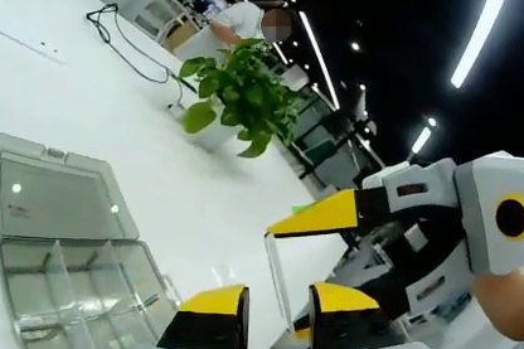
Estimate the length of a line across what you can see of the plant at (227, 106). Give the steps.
Real size ≈ 27.3 cm
Opposite edges: (183, 122), (285, 86)
Size in the image = √((285 − 183)² + (122 − 86)²) = 108 px
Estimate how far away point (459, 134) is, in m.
3.370
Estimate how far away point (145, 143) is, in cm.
45.9
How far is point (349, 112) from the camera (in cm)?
218.8
